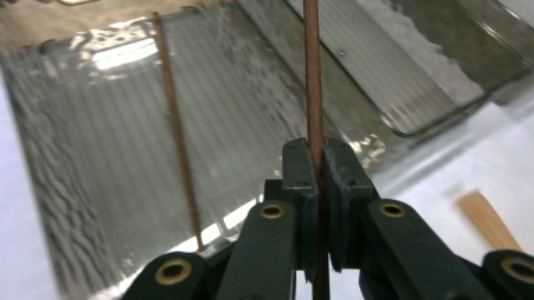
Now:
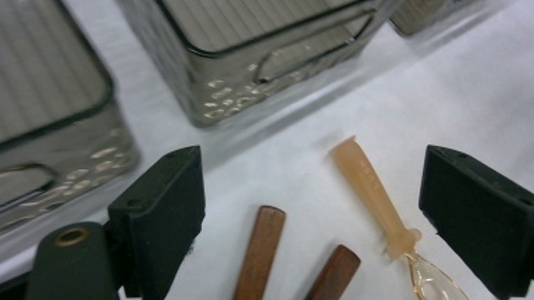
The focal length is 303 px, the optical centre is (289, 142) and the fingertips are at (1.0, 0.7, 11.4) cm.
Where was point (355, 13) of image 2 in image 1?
[474, 105]
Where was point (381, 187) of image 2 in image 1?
[506, 230]
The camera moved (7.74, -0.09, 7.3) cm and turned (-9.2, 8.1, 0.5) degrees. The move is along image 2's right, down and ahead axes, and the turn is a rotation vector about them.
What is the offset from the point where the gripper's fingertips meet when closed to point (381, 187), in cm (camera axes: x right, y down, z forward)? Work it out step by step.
Match in image 1: (506, 230)
Lens distortion: small
Without the rotation = (506, 230) rotated by (9.2, -8.1, -0.5) degrees = (442, 173)
Disparity in x = 442 - 381 = 61 px
Pixels from centre = 442 - 289 = 153 px
Depth = (focal length × move right - pixels from centre × move ahead) / disparity = (303 × 7.74 - 153 × 7.3) / 61 = (2345.22 - 1116.9) / 61 = 1228.32 / 61 = 20.1 cm
Right of the camera = (x - centre x) × depth / focal length = (381 - 289) × 20.1 / 303 = 6.1 cm
Down from the camera = (y - centre y) × depth / focal length = (187 - 142) × 20.1 / 303 = 3.0 cm
From the fingertips = (right, down, depth) - fingertips = (6.1, 3.0, 20.1) - (1.0, 0.7, 11.4) = (5.1, 2.3, 8.7) cm
Between the fingers? no
